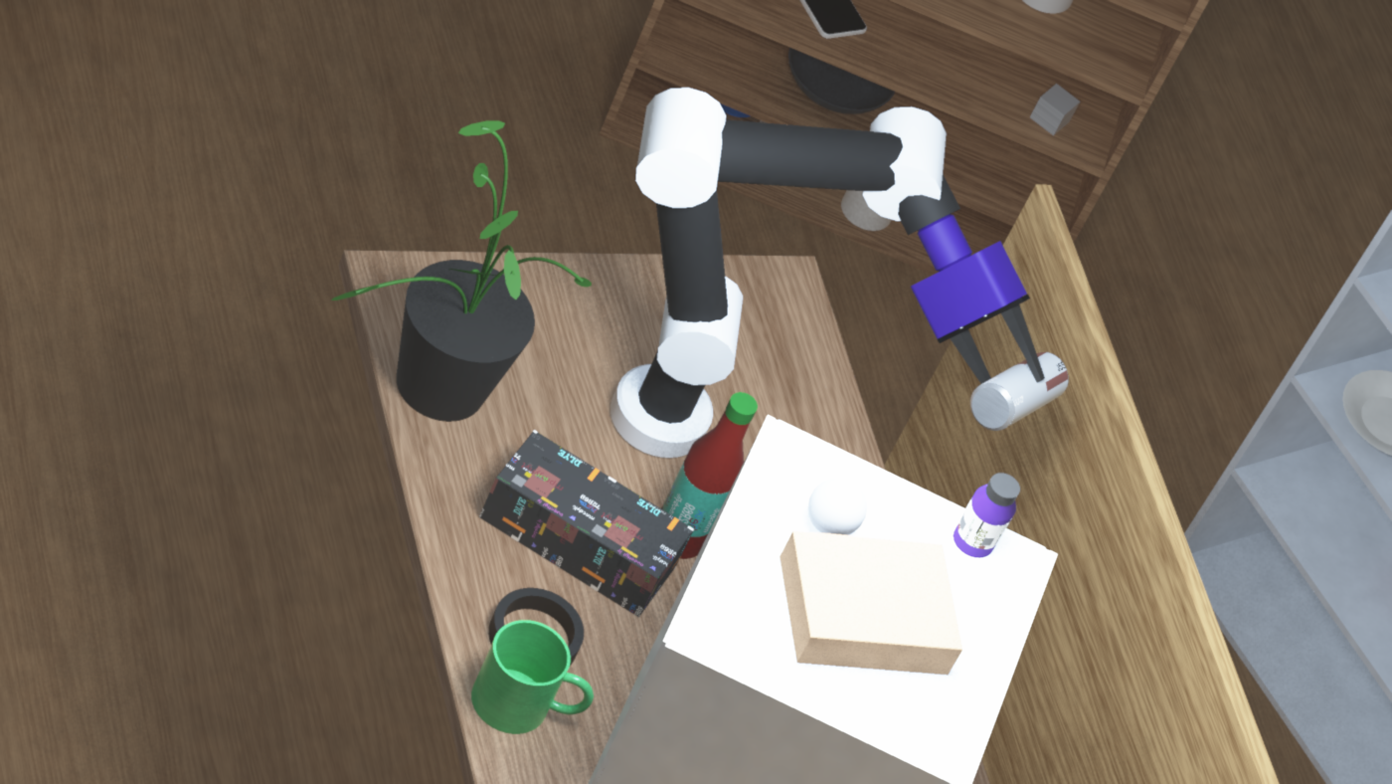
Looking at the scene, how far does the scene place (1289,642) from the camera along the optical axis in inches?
226.75

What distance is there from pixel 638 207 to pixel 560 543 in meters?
1.71

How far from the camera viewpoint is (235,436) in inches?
213.96

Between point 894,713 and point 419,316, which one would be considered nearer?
point 894,713

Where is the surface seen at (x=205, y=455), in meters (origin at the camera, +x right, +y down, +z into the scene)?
(-0.651, 0.084, 5.399)

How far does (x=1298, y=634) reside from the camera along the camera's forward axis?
5.77 meters

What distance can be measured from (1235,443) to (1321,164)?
660mm

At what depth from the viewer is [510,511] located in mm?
4289

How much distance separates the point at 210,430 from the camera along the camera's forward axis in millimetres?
5428

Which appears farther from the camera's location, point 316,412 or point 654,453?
point 316,412

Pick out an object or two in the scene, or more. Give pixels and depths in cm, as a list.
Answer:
- box (870,603): 378.4 cm
- can (1017,392): 433.4 cm

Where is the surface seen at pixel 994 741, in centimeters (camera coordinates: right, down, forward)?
(35.5, 41.5, 483.1)

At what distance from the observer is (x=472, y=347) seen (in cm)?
429.5

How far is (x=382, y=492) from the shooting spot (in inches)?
214.53

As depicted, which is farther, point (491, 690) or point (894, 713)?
point (491, 690)

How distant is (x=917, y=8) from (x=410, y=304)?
1.57 m

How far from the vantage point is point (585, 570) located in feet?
14.08

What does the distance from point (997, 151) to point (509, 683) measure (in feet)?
6.91
